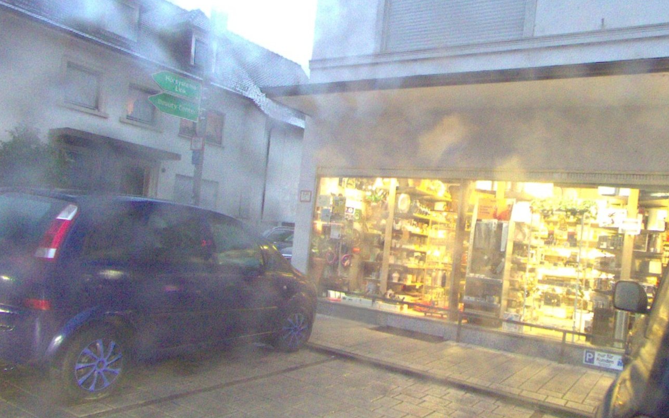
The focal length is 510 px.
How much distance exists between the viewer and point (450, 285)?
792 centimetres

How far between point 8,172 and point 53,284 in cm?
1277

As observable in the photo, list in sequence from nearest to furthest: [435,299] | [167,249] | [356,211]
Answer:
[167,249] < [435,299] < [356,211]

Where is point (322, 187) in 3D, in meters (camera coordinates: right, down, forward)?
(-0.20, -0.37, 9.69)

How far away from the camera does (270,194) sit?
72.5ft

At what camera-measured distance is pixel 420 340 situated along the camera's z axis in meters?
7.65

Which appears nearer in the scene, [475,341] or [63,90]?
[475,341]

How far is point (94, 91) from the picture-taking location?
1848 cm

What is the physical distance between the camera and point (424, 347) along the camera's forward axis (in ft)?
22.8

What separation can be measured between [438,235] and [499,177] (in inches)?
57.1

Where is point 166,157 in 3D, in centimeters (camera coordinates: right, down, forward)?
(-576, -168, 1887)

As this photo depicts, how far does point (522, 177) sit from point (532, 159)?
0.91 feet

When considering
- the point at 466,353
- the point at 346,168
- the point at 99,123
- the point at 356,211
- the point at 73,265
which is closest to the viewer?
the point at 73,265

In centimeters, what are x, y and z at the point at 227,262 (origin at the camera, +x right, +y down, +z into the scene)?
(-105, 52, 522)

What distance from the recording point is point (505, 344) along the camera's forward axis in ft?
23.5

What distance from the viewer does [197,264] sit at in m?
4.92

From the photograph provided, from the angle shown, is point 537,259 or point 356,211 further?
point 356,211

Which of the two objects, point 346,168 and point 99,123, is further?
point 99,123

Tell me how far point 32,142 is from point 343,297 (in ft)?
36.4

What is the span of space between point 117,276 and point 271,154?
1813 cm

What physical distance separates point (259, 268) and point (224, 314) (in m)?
0.68

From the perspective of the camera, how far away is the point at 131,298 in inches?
169

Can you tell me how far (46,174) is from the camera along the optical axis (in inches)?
589
